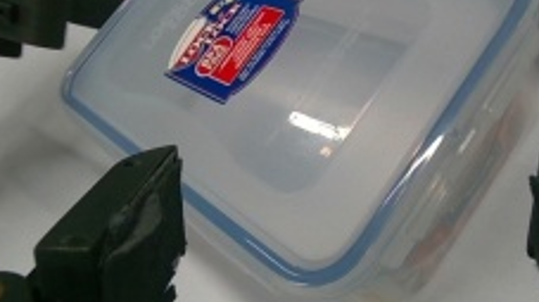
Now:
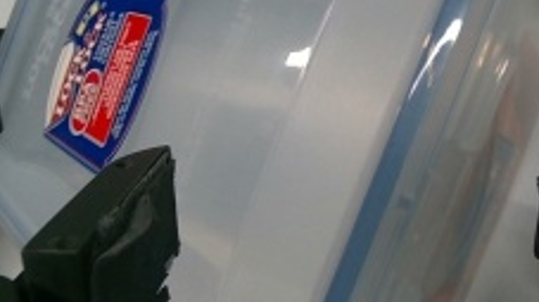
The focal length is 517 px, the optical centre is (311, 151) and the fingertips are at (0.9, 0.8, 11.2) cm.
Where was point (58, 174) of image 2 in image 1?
[176, 103]
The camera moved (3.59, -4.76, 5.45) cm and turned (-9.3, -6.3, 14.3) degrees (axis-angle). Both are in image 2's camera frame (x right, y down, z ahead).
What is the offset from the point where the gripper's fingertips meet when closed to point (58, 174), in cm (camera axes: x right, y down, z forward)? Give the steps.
Match in image 1: (176, 103)
Lens distortion: small
With the camera's turn undone = (176, 103) rotated by (9.3, 6.3, -14.3) degrees = (214, 48)
Parallax in x = 214 - 58 = 156 px
Pixels from centre = 214 - 311 = -97 px
Depth = (focal length × move right - pixels from centre × move ahead) / parallax = (517 × 3.59 - (-97) × 5.45) / 156 = (1856.03 - (-528.65)) / 156 = 2384.68 / 156 = 15.3 cm
Right of the camera = (x - centre x) × depth / focal length = (58 - 311) × 15.3 / 517 = -7.5 cm
Down from the camera = (y - centre y) × depth / focal length = (174 - 151) × 15.3 / 517 = 0.7 cm
Offset = (right, down, depth) - fingertips = (-7.5, 0.7, 15.3) - (0.9, 0.8, 11.2) = (-8.4, -0.1, 4.1) cm
Would closing now pinch that exact spot? no
